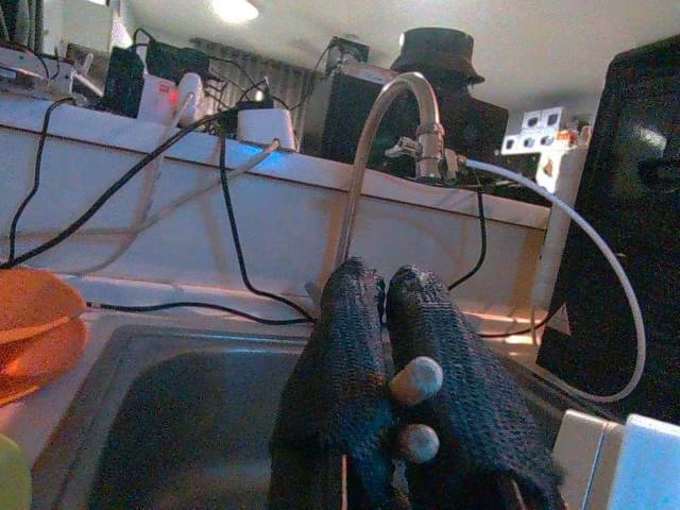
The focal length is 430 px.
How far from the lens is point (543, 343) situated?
62.3cm

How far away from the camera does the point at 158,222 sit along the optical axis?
1.803 ft

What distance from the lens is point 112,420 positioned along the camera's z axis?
33.0cm

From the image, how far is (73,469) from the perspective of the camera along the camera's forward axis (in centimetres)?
27.1

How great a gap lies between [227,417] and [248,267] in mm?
197

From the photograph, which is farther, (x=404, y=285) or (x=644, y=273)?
(x=644, y=273)

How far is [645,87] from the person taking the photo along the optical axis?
1.670ft

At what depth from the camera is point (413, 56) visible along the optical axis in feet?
2.54

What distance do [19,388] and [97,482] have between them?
0.12 metres

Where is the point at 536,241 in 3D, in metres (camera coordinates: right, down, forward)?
(0.334, -0.024, 0.731)

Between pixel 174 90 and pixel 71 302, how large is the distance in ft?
1.00

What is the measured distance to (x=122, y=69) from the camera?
552mm

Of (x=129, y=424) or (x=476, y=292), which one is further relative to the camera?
(x=476, y=292)

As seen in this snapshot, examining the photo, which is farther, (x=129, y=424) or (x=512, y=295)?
(x=512, y=295)

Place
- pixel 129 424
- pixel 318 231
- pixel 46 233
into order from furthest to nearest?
1. pixel 318 231
2. pixel 46 233
3. pixel 129 424

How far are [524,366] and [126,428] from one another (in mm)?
524

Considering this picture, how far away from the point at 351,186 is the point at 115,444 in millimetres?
390

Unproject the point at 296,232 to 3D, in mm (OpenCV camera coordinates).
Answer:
(-65, -33, 607)

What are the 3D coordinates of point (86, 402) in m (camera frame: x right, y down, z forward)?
(-0.208, 0.119, 0.345)

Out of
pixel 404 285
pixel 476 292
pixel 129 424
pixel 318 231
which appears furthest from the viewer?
pixel 476 292

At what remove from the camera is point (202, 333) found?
525 millimetres

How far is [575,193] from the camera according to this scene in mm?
587

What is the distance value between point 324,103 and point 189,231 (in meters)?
0.30
